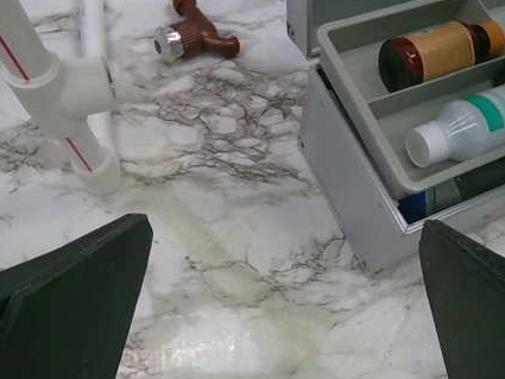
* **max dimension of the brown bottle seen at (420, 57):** 10.3 centimeters
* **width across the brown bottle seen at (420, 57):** 3.7 centimeters
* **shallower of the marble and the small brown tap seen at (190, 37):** The marble
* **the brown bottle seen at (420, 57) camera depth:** 33.9 centimeters
